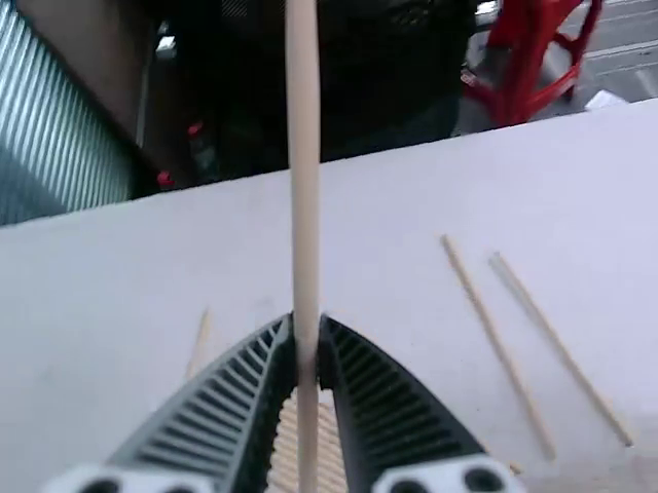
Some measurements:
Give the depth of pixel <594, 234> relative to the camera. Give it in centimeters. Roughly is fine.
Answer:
Around 39 cm
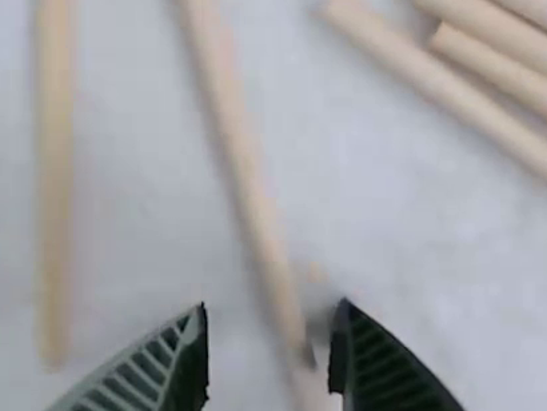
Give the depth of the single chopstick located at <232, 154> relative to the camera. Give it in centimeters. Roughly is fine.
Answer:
Around 13 cm
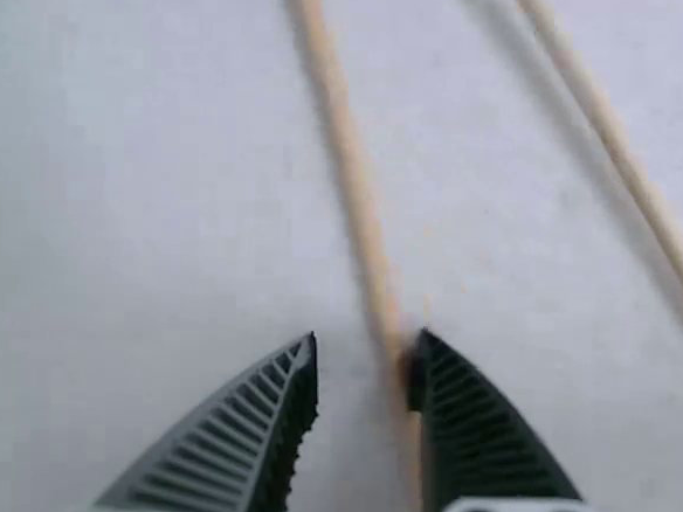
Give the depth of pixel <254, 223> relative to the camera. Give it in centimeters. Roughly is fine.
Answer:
Around 15 cm
